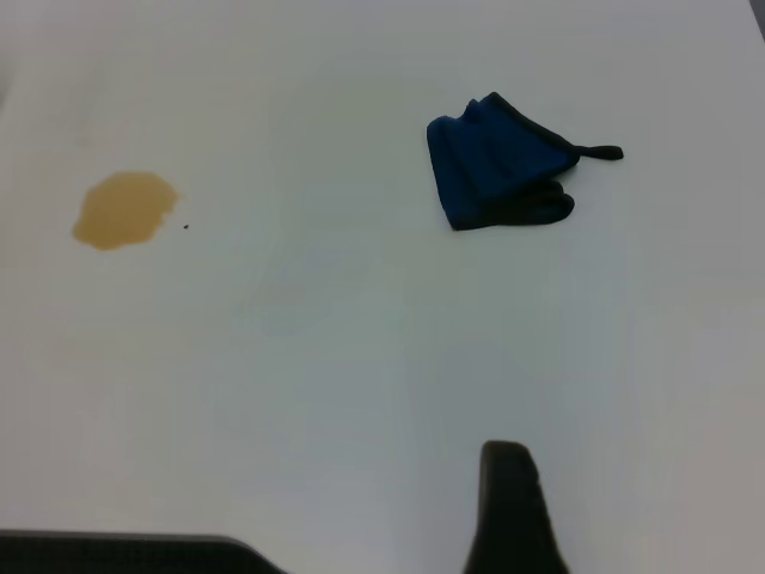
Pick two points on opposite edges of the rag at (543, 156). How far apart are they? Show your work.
True size ≈ 16.1 cm
Opposite edges: (432, 164), (622, 151)
Apparent size = √((622 − 432)² + (164 − 151)²) = 190 px
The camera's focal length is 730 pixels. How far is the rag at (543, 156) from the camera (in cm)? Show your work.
Depth = focal length × true size / apparent size = 730 × 16.1 / 190 = 61.9 cm
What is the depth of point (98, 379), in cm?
52.5
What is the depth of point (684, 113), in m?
0.65
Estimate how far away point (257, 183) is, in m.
0.62
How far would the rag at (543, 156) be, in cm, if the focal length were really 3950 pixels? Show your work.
Depth = focal length × true size / apparent size = 3950 × 16.1 / 190 = 334.7 cm
